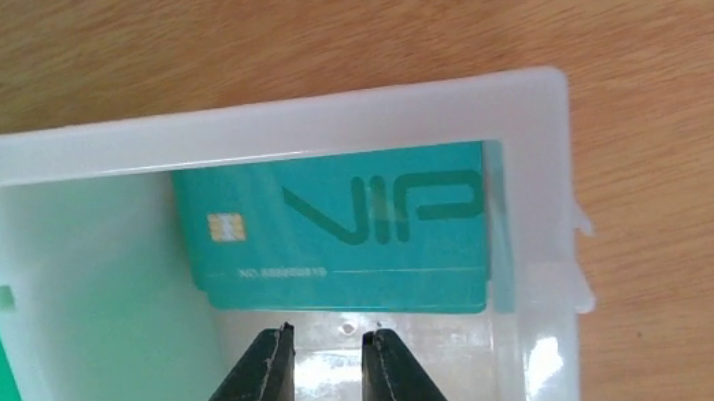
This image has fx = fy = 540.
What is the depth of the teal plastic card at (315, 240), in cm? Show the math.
True size: about 8.7 cm
Opposite edges: (188, 252), (485, 225)
Size in pixels = sqrt((485 - 188)^2 + (252 - 225)^2) = 298 px
Depth = focal length * true size / size in pixels = 540 * 8.7 / 298 = 15.8 cm
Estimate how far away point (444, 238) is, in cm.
15.0
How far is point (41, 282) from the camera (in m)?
0.118
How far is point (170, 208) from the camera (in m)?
0.171
